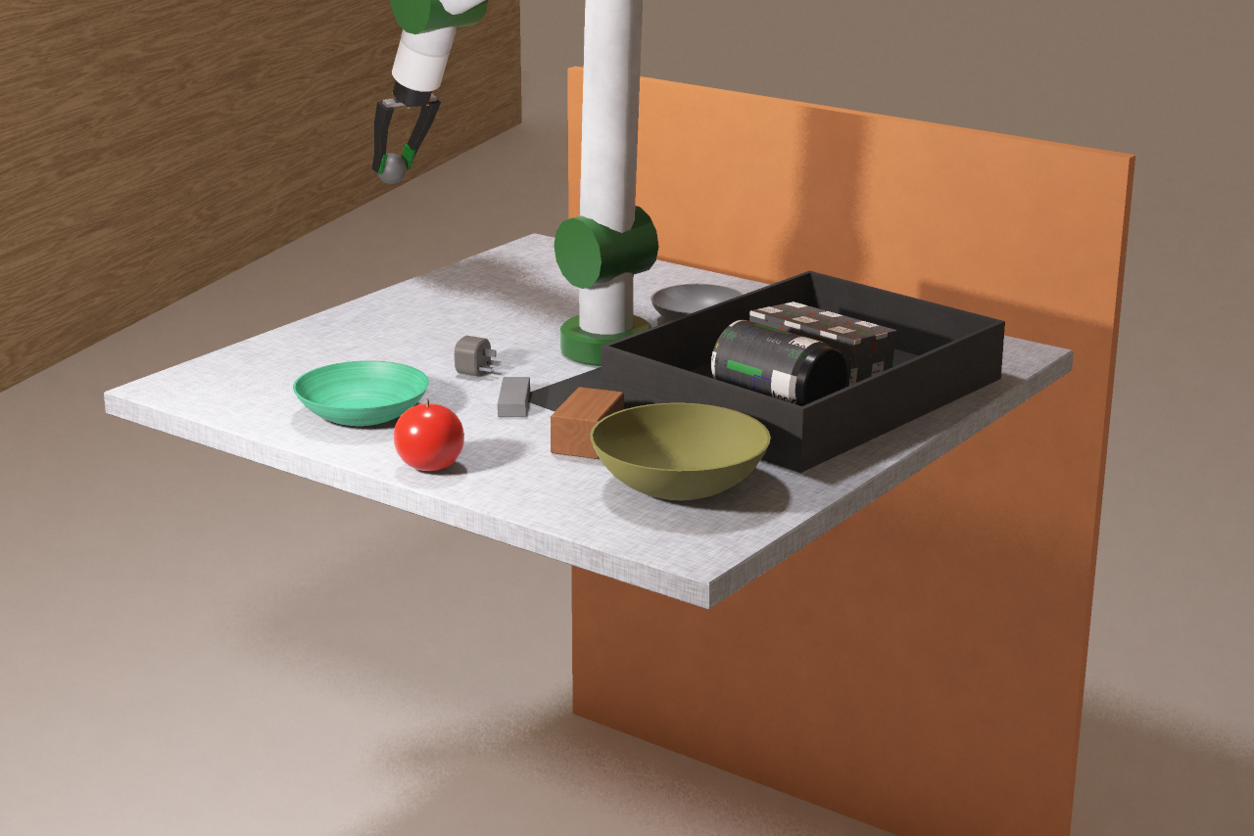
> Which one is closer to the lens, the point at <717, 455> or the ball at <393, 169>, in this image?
the point at <717, 455>
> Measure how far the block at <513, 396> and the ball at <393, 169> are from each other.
0.57 metres
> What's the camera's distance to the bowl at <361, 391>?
2.46 metres
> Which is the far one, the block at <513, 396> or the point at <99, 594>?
the point at <99, 594>
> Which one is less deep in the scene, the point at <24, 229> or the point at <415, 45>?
the point at <415, 45>
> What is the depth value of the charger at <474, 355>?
2.51 metres
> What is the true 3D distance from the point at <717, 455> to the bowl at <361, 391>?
0.47 metres
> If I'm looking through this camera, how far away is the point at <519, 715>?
3.51 metres
